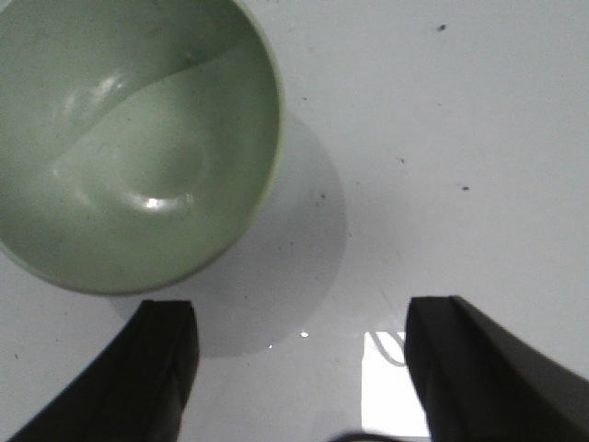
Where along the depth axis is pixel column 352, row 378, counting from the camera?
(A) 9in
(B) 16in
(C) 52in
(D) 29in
A
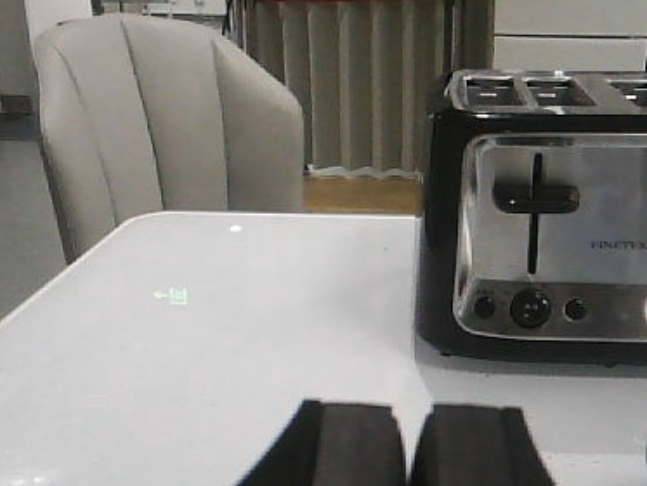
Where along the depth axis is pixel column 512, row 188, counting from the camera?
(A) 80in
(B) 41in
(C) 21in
C
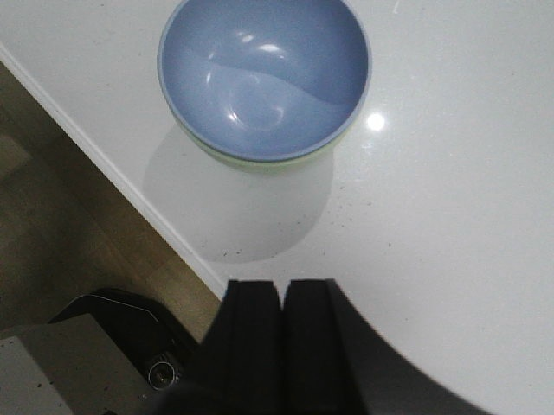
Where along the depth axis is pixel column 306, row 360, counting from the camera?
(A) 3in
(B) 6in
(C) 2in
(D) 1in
A
